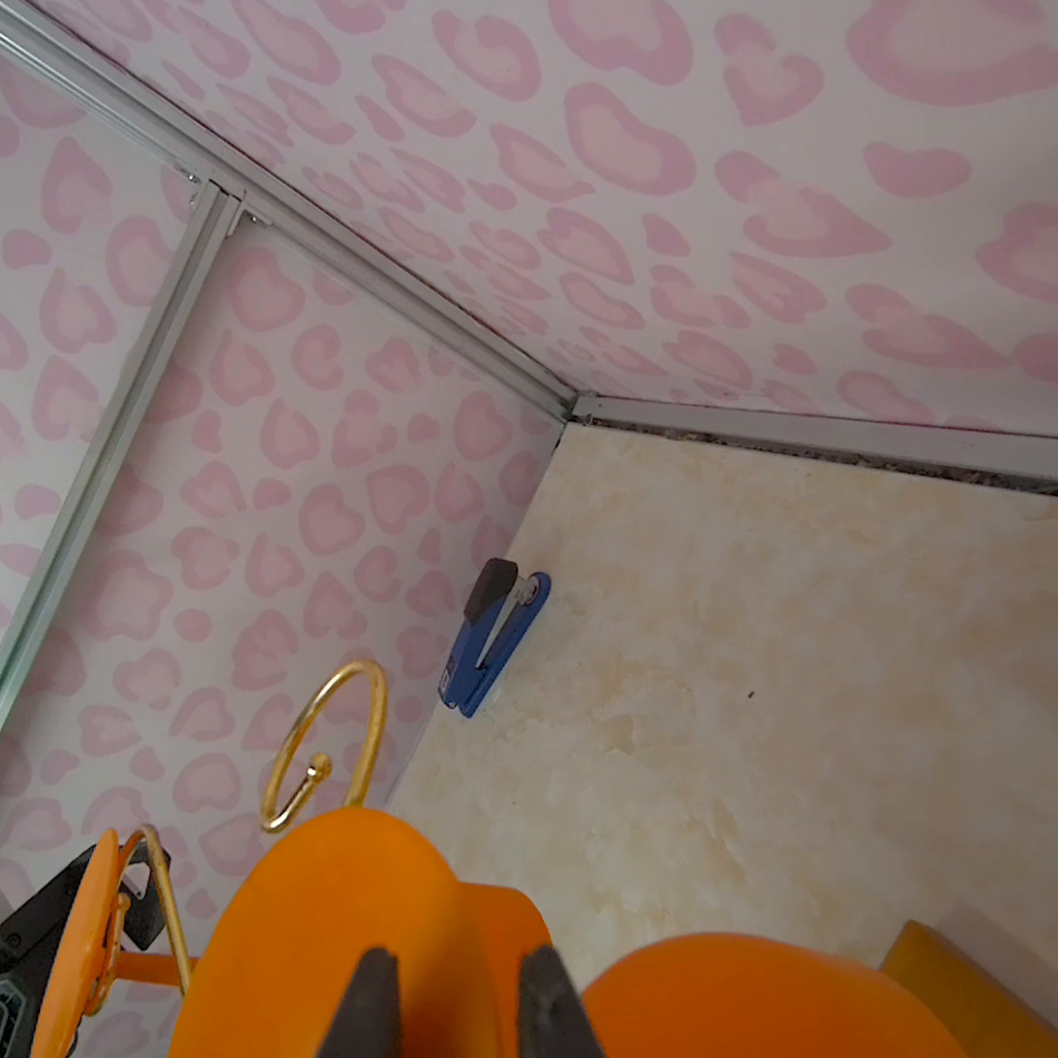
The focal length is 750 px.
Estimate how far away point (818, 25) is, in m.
0.251
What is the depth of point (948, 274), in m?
0.330
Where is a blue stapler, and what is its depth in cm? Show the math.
Position in the image: (478, 656)
Endpoints: (444, 703), (517, 578)
Apparent size = √((517 - 444)² + (703 - 578)²) = 145 px
Actual size ≈ 13.5 cm
Distance from the camera = focal length × actual size / apparent size = 750 × 13.5 / 145 = 69.8 cm
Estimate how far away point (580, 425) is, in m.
0.785
